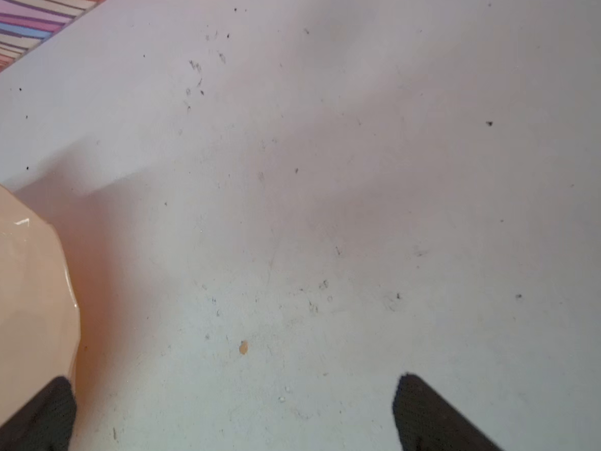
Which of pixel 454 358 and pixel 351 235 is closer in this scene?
pixel 454 358

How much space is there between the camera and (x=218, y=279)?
0.237 metres

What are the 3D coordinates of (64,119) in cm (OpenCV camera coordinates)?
(-24.9, -10.4, 31.6)

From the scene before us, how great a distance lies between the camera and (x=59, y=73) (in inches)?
13.33

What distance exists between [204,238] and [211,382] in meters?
0.090

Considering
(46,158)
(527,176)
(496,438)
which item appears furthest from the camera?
(46,158)

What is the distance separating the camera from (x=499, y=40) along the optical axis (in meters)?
0.237

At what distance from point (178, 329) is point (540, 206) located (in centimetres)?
22.6

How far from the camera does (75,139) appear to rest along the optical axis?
0.305 meters

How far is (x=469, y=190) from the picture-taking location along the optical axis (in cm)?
21.9

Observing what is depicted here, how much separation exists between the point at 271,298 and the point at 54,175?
25.1 cm

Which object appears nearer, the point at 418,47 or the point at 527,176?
the point at 527,176

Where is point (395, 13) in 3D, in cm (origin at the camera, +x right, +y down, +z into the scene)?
(6.7, -14.5, 25.8)

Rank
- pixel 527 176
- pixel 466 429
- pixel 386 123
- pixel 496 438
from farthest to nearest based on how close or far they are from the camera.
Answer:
pixel 386 123, pixel 527 176, pixel 496 438, pixel 466 429

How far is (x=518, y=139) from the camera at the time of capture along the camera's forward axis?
0.724 feet

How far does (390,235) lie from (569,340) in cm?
8.9

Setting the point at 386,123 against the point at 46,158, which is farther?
the point at 46,158

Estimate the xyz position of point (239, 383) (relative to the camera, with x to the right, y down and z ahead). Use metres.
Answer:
(-0.040, 0.092, 0.219)

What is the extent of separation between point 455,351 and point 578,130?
130 mm

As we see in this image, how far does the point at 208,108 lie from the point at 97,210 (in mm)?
129

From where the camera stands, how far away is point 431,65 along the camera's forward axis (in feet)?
0.796

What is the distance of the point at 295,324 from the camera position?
22.1 cm

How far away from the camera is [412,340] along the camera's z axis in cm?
20.7
